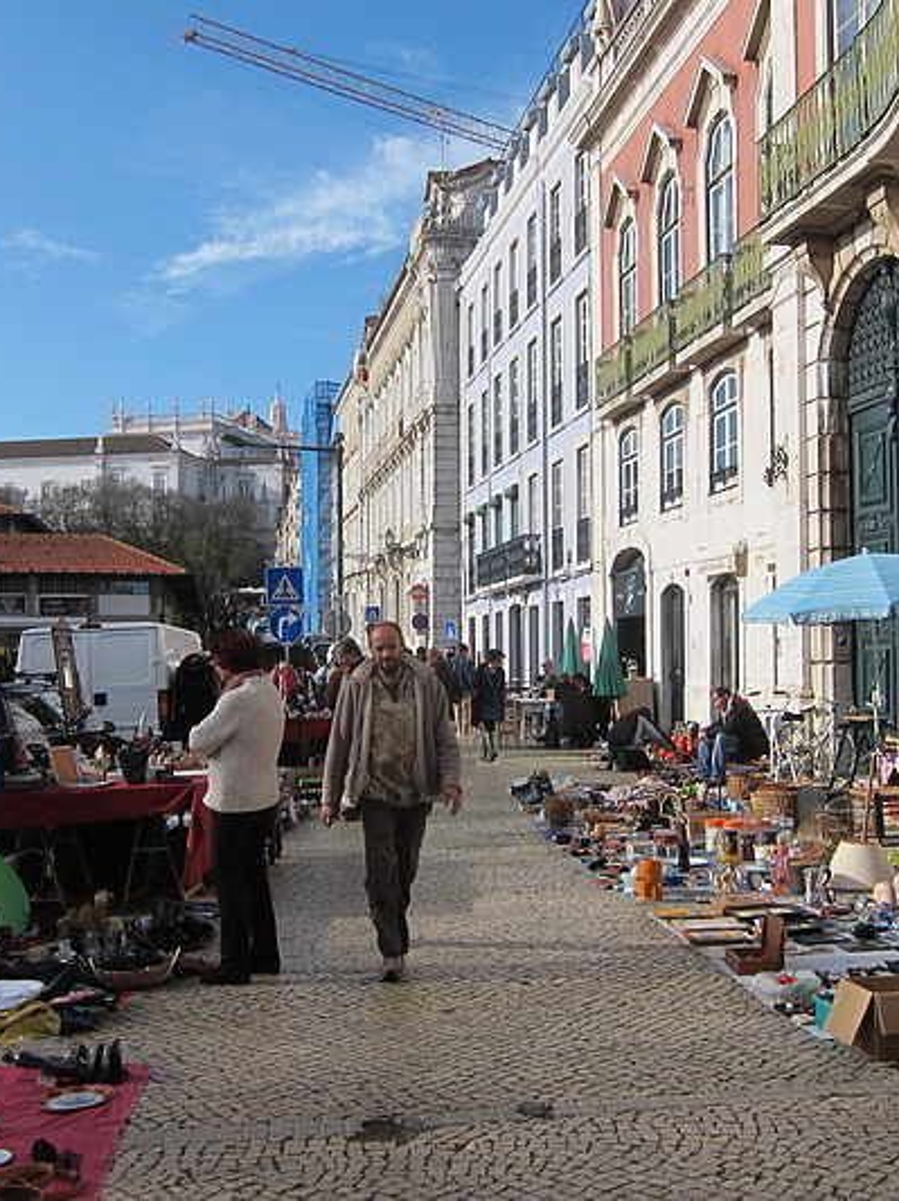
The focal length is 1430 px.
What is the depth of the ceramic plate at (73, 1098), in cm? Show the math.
Edge pixels: (42, 1104), (111, 1095)
True span ~ 25.5 cm
Span in pixels = sqrt((111 - 42)**2 + (1104 - 1095)**2) = 70 px
Distance = focal length * true span / span in pixels = 1430 * 25.5 / 70 = 520.9 cm
